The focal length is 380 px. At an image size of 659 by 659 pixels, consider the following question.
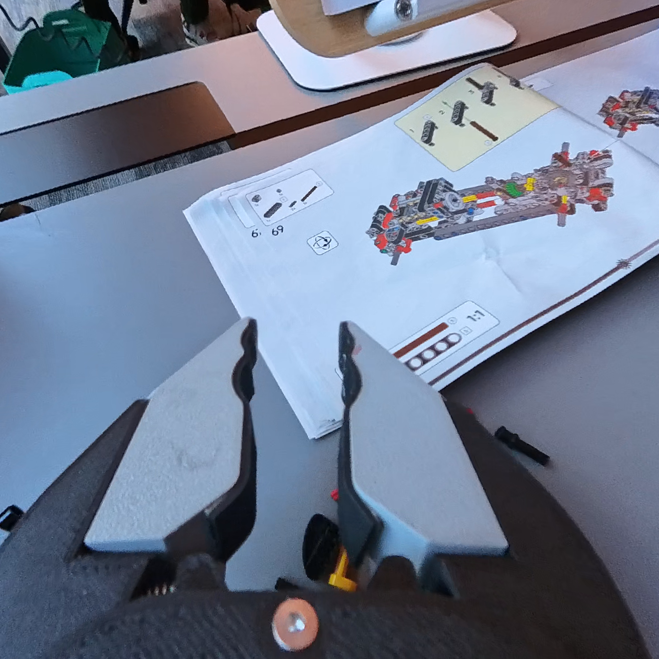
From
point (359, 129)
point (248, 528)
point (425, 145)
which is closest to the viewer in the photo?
point (248, 528)

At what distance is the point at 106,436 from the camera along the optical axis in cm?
7.8

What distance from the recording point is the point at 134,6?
2060 millimetres

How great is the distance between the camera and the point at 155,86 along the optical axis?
361mm

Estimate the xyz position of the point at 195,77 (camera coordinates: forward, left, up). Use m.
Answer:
(0.370, 0.128, 0.236)

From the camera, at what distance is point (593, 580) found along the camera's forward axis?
59 millimetres

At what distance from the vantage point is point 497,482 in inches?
2.93

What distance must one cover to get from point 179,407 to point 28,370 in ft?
0.581

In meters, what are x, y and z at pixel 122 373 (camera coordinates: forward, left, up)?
(0.202, 0.116, -0.025)

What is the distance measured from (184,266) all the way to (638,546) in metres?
0.275

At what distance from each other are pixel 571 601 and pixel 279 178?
281 millimetres

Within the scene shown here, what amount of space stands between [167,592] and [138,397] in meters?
0.154

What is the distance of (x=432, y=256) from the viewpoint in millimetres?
237

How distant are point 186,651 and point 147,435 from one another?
4.6cm

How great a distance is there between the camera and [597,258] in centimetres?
22.4

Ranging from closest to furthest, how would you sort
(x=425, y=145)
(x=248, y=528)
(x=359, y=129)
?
(x=248, y=528), (x=425, y=145), (x=359, y=129)

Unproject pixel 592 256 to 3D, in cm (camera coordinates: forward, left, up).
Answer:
(22.5, -14.2, 3.8)

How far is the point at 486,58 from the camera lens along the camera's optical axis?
1.283ft

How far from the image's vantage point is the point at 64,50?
1.363 m

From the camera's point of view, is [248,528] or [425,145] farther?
[425,145]

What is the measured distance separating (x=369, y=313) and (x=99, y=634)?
0.624 ft
